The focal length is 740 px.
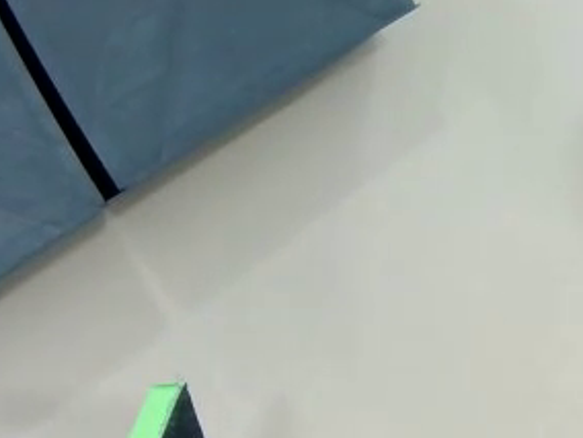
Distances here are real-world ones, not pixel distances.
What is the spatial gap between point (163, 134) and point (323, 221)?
121mm

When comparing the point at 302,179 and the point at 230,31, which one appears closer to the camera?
the point at 230,31

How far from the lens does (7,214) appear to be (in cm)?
35.9

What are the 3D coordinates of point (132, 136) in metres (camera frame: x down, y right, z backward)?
(-0.042, -0.084, -0.383)

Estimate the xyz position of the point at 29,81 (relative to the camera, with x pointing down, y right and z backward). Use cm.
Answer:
(-6.9, -13.6, -36.6)

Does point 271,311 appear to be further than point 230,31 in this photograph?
Yes

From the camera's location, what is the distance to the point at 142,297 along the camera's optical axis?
0.427 metres

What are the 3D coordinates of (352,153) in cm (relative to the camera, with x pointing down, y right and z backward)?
(-4.2, 3.8, -47.4)

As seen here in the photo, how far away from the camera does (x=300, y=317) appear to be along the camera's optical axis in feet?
1.445

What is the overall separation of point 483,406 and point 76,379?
0.802 feet

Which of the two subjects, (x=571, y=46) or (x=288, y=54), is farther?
(x=571, y=46)

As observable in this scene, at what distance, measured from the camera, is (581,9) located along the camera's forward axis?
0.543 meters

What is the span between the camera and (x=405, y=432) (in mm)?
433

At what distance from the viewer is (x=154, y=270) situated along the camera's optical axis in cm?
43.2

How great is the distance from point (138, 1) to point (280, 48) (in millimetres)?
84

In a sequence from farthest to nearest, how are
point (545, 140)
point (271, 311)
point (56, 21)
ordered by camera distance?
point (545, 140), point (271, 311), point (56, 21)

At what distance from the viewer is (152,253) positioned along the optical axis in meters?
0.434

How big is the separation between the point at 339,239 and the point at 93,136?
165 millimetres

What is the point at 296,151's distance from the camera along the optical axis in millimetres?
468

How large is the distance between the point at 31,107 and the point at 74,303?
11.7 cm

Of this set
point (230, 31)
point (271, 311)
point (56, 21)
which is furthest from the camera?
point (271, 311)

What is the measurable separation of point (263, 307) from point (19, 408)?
0.509 feet

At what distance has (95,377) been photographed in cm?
41.0
